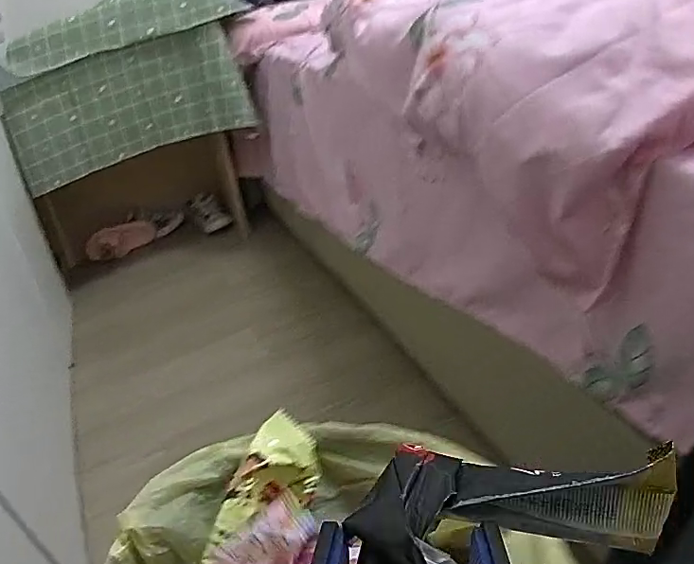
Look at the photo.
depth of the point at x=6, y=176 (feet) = 4.0
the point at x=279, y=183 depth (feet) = 4.9
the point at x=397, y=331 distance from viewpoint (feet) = 3.6
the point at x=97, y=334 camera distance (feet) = 4.8
